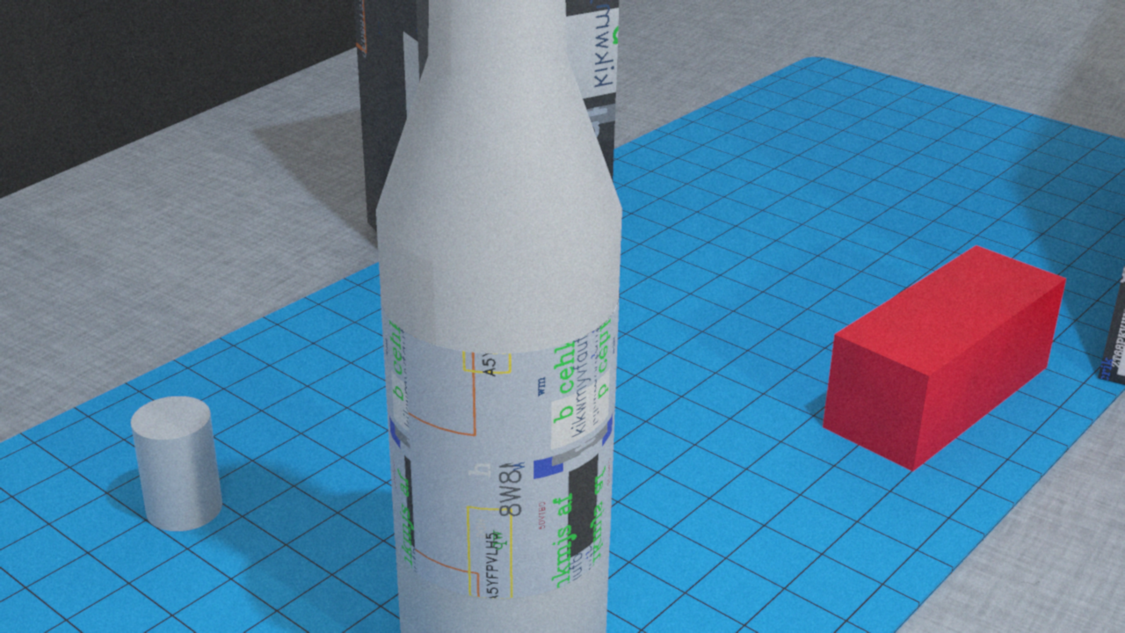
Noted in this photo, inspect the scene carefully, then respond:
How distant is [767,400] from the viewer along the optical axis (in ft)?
1.73

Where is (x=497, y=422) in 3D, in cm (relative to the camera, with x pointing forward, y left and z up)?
(34.5, 1.6, -2.6)

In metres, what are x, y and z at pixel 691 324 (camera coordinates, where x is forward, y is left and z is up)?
(0.574, -0.052, -0.003)

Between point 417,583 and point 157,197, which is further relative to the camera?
point 157,197

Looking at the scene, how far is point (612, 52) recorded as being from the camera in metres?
0.59

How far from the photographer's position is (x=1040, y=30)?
901 millimetres

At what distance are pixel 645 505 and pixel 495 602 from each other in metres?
0.11

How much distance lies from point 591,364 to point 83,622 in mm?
182

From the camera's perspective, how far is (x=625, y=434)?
507 millimetres

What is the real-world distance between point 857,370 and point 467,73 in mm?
226

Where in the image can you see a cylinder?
[177,462]

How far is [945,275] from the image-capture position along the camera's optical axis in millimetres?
531

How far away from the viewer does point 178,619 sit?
16.63 inches

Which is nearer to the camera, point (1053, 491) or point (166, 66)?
point (1053, 491)

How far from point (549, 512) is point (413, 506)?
0.04 m

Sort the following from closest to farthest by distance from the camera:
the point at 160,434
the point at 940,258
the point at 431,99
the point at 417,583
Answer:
the point at 431,99 → the point at 417,583 → the point at 160,434 → the point at 940,258

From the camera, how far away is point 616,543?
1.493ft

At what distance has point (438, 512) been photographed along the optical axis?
1.194ft
